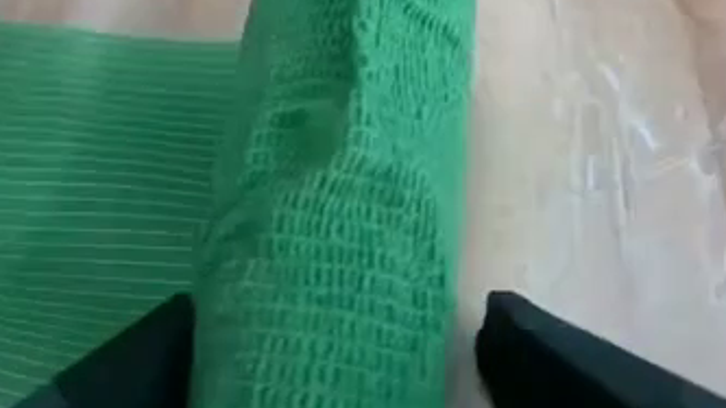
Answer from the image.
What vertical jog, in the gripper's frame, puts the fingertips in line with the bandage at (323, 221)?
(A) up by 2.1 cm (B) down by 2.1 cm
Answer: A
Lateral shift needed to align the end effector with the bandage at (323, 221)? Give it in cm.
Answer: Left by 0.5 cm.
